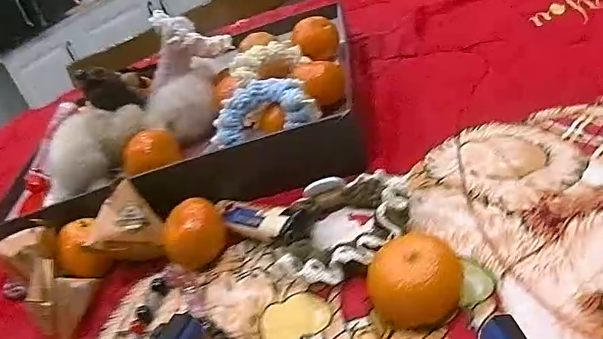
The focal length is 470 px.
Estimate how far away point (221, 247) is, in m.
0.253
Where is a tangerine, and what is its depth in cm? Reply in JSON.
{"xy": [194, 232], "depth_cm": 23.9}
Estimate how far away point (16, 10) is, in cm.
157.7
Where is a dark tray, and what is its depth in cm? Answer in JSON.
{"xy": [287, 159], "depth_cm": 26.6}
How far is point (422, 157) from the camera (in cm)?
26.4
